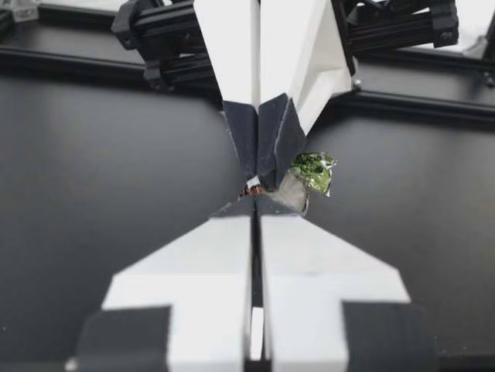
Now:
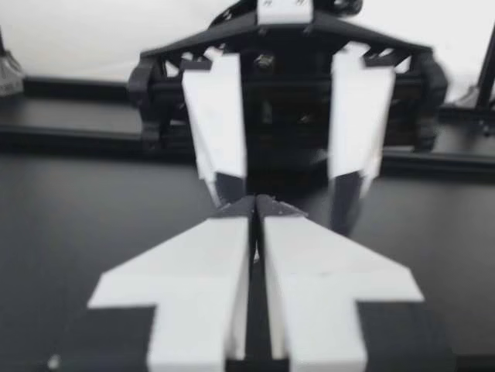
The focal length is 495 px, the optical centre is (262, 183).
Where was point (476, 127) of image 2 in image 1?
[481, 78]
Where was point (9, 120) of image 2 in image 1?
[24, 45]
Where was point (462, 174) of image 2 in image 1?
[464, 121]
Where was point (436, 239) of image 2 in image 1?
[434, 178]
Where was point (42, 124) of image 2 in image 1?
[56, 51]
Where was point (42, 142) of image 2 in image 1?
[57, 68]
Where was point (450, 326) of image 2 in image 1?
[441, 254]
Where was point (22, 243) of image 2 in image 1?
[42, 160]
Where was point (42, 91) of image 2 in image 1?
[55, 19]
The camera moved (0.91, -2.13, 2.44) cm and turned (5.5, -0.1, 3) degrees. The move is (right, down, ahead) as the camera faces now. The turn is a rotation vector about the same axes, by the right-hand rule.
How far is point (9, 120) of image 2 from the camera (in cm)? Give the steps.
In image 1: (24, 45)
Lens distortion: small
With the camera's turn undone = (24, 45) rotated by (-5.5, 0.1, -3) degrees = (24, 107)
Shift in x = 24 - 9 = 15 px
Pixels from centre = 24 - 262 = -238 px
Depth = (focal length * move right - pixels from centre * move ahead) / shift = (495 * 0.91 - (-238) * 2.44) / 15 = (450.45 - (-580.72)) / 15 = 1031.17 / 15 = 68.7 cm
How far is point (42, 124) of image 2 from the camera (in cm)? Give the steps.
In image 1: (56, 51)
Lens distortion: small
With the camera's turn undone = (56, 51) rotated by (-5.5, 0.1, -3) degrees = (56, 111)
Shift in x = 56 - 42 = 14 px
Pixels from centre = 56 - 262 = -206 px
Depth = (focal length * move right - pixels from centre * move ahead) / shift = (495 * 0.91 - (-206) * 2.44) / 14 = (450.45 - (-502.64)) / 14 = 953.09 / 14 = 68.1 cm
